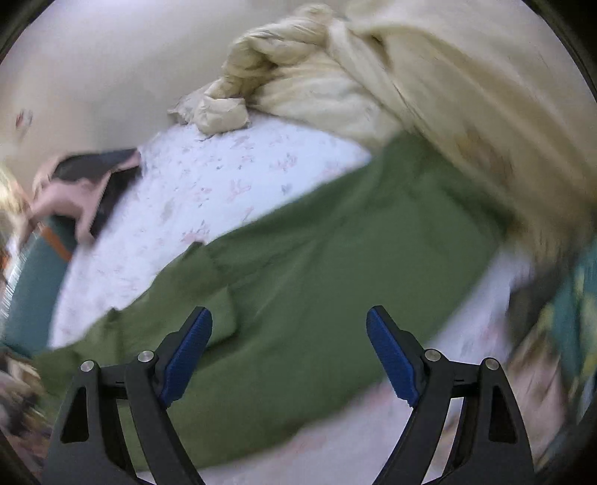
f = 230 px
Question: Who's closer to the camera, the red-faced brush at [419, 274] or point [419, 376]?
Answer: This image doesn't seem to have a red-faced brush in it.

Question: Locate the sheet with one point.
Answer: [209, 179]

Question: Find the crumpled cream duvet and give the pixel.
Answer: [355, 75]

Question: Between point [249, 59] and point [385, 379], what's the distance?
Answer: That's roughly 815 mm.

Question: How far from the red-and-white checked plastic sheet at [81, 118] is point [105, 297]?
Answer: No red-and-white checked plastic sheet in view, so I can't say.

